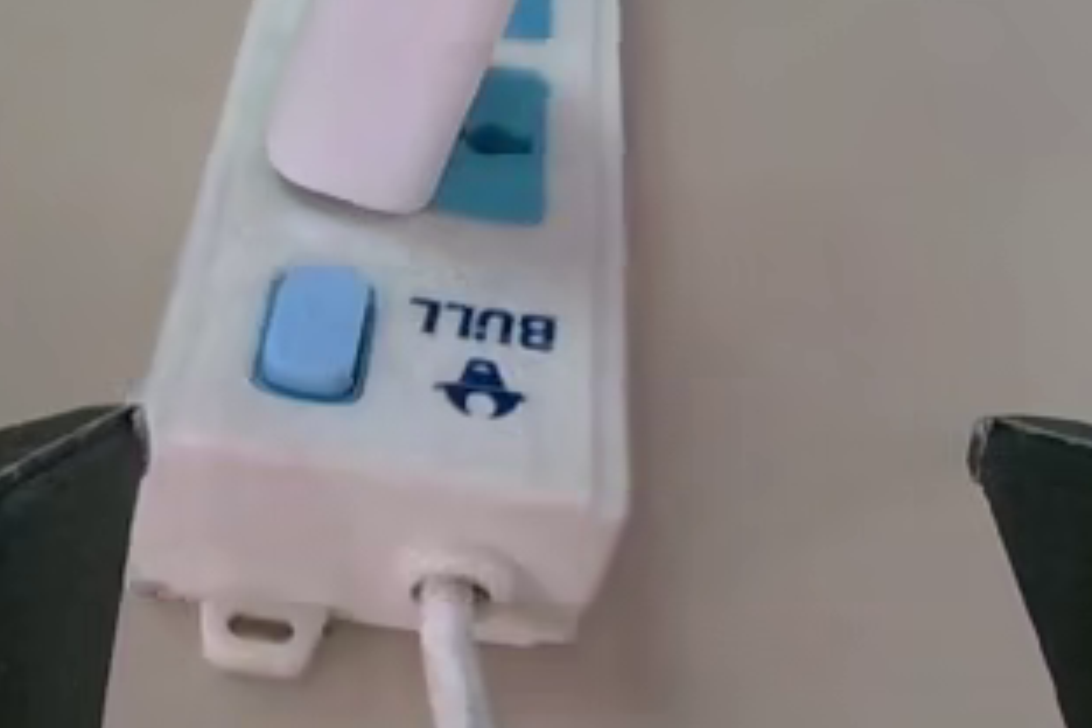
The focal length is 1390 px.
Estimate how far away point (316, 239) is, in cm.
17.9
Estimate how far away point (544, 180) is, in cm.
19.5
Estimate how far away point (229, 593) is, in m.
0.173
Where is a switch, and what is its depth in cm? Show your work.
Position in the image: (316, 334)
Endpoints: (265, 323), (369, 341)
Size in the image = √((369 − 265)² + (341 − 323)²) = 106 px
Physical size ≈ 1.3 cm
Distance from the camera = focal length × physical size / size in the image = 1390 × 1.3 / 106 = 17.0 cm
